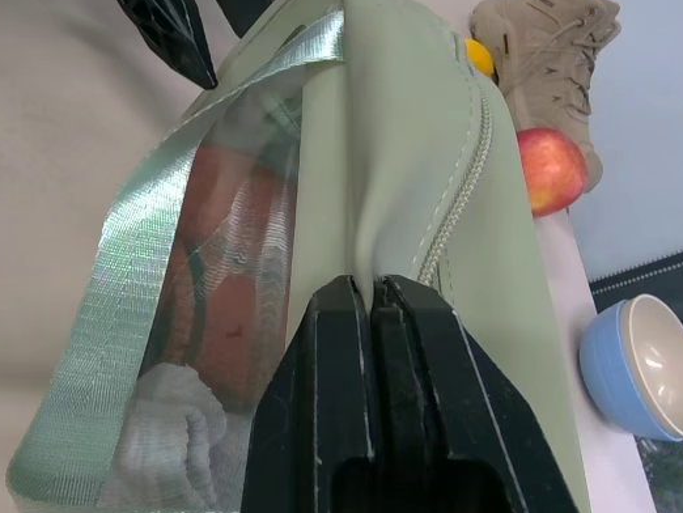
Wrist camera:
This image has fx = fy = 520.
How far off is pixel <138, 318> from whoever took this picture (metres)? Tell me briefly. Pixel <138, 318> is at a depth of 0.142 m.
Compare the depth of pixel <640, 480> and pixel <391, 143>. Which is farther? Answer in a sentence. Out of pixel <640, 480> and pixel <391, 143>, the one further from the camera is pixel <640, 480>.
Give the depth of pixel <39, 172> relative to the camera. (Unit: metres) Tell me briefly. The photo places pixel <39, 172> at a depth of 0.216 m.
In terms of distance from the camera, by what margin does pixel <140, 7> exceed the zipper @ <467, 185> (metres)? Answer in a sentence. From the viewpoint, pixel <140, 7> is farther than the zipper @ <467, 185> by approximately 0.063 m.
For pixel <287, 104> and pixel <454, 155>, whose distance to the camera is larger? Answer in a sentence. Depth comparison of pixel <287, 104> and pixel <454, 155>: the farther is pixel <287, 104>.
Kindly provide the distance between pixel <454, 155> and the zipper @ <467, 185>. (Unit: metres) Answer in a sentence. The Euclidean distance from pixel <454, 155> to the zipper @ <467, 185> measures 0.007 m.
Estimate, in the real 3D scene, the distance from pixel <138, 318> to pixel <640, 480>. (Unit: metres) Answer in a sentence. Measured point to point, pixel <138, 318> and pixel <640, 480> are 0.483 m apart.
